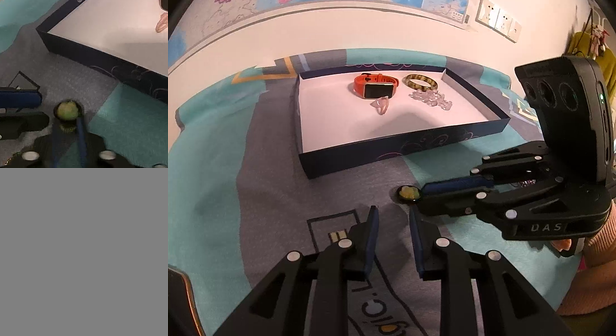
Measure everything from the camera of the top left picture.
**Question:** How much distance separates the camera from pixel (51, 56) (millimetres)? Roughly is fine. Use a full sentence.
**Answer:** The camera sees pixel (51, 56) at a depth of 185 mm.

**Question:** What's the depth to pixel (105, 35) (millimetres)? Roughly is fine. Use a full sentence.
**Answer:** Relative to the camera, pixel (105, 35) sits at a depth of 177 mm.

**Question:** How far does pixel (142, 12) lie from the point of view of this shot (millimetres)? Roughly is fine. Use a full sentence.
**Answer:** Pixel (142, 12) has a depth from the camera of 183 mm.

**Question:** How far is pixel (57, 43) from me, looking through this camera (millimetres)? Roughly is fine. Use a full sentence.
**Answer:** The estimated depth of pixel (57, 43) from the camera is 162 mm.

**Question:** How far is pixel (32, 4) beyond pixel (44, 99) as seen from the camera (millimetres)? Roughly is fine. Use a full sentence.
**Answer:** The camera's distance to pixel (32, 4) is greater than its distance to pixel (44, 99) by 137 mm.

